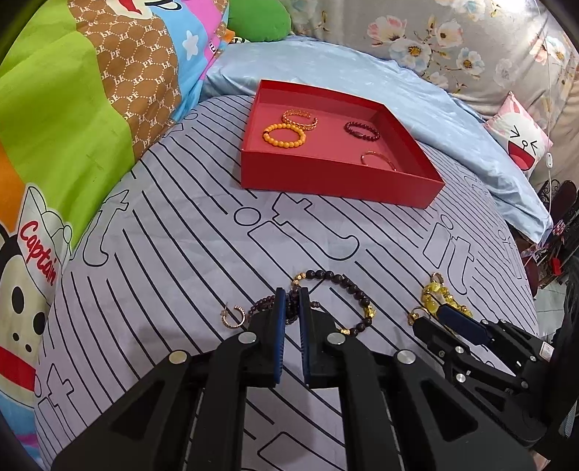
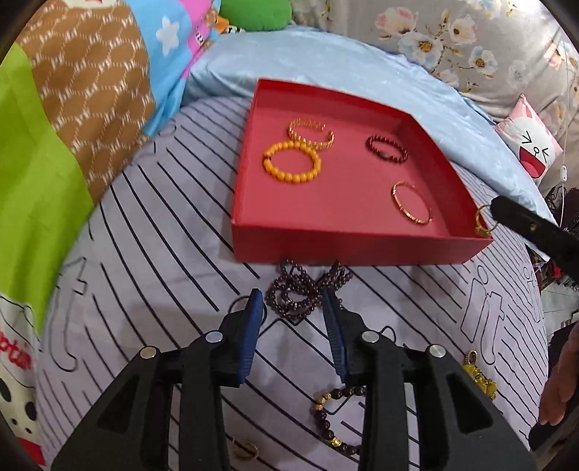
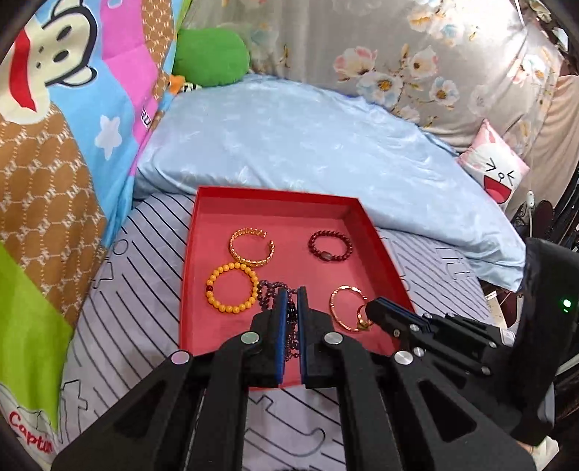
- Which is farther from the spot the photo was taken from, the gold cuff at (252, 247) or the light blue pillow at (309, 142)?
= light blue pillow
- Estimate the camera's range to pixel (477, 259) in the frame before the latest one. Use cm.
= 20.7
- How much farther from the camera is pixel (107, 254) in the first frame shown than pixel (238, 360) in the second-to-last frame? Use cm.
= 9.0
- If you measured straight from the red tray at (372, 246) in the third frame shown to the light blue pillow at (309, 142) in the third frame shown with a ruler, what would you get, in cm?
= 28.3
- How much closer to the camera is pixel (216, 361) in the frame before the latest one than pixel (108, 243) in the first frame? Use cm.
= 9.8
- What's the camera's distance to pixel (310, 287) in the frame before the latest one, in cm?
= 15.9
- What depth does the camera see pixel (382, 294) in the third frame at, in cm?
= 27.2
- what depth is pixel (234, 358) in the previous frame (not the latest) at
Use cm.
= 7.0
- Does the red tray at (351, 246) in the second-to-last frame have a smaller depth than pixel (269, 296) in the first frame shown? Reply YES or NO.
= YES
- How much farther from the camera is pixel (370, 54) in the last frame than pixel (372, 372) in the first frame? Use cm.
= 64.5
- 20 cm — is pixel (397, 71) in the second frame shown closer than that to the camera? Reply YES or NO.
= NO
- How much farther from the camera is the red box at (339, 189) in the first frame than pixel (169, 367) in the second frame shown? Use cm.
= 17.3
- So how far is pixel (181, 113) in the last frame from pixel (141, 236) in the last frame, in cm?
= 35.0
